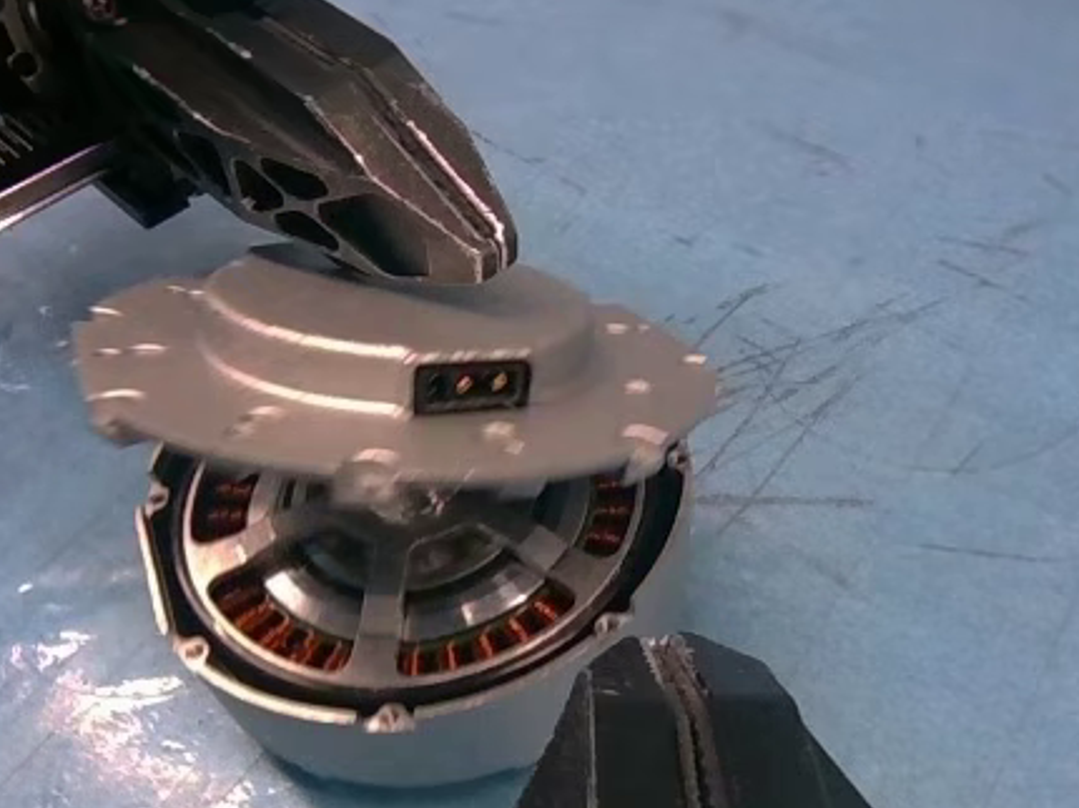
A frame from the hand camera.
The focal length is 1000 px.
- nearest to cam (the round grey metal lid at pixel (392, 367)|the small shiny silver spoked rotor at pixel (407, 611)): round grey metal lid
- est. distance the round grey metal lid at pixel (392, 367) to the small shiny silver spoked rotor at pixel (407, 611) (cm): 4.4
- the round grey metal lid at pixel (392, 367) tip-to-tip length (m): 0.082
